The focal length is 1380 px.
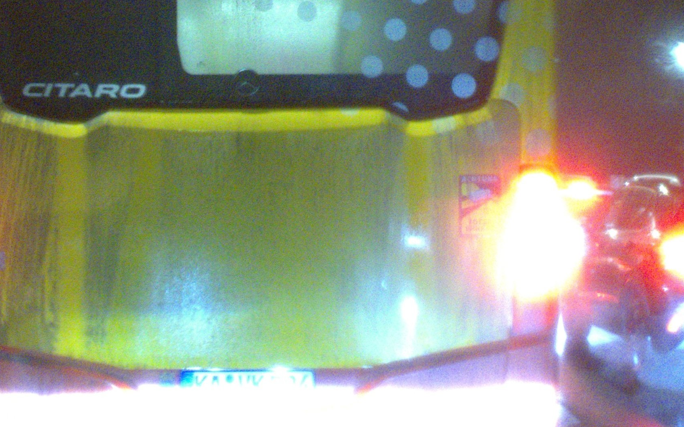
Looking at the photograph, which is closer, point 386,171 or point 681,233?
point 386,171

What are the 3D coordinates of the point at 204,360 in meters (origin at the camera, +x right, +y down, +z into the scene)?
(-0.54, 0.57, 5.39)

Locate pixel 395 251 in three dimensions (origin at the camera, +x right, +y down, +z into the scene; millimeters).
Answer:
(208, 146, 5364)

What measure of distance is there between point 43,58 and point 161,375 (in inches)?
51.5

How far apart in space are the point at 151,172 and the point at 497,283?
142 centimetres

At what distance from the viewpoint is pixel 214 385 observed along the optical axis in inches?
213

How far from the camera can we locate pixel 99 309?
17.6 ft

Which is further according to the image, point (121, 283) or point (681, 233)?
point (681, 233)

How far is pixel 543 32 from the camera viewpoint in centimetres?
539

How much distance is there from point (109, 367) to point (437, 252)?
1.35 m

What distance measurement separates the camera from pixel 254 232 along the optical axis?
537cm

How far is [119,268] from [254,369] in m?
0.66

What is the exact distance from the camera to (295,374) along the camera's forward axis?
5.42m

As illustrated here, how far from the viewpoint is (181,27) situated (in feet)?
17.5

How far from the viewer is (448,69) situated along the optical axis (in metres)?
5.41

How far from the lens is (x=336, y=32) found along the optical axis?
17.6ft

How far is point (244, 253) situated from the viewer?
536cm

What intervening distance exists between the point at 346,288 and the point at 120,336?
892 millimetres

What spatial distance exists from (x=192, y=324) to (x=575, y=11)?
6.29 ft

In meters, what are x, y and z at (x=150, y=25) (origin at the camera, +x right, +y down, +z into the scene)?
(-0.74, -0.72, 5.32)
